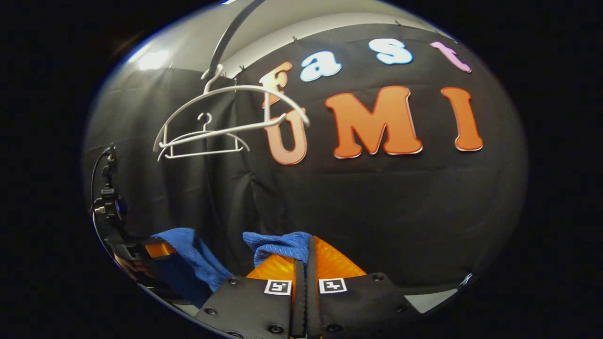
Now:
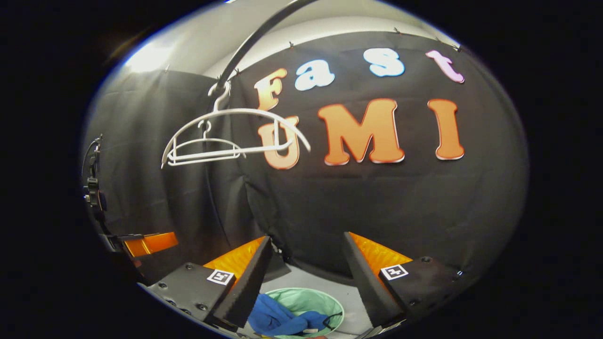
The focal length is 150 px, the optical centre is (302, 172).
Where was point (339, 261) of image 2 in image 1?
hidden
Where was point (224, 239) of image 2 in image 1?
[224, 240]
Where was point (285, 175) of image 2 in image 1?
[292, 171]
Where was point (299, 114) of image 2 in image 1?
[306, 105]
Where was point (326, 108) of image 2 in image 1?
[334, 97]
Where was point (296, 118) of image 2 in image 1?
[302, 110]
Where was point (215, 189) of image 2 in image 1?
[219, 187]
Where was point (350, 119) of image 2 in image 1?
[360, 108]
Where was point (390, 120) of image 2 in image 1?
[404, 108]
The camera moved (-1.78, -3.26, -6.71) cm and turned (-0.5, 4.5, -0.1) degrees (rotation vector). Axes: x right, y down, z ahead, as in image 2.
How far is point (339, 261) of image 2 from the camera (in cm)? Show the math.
Same point in image 1: hidden, so can't triangulate
Depth by eye ≈ 75.9 cm
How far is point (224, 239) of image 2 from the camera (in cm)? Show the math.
Same point in image 1: (224, 240)
Lens distortion: too large to triangulate
Depth by eye ≈ 86.8 cm
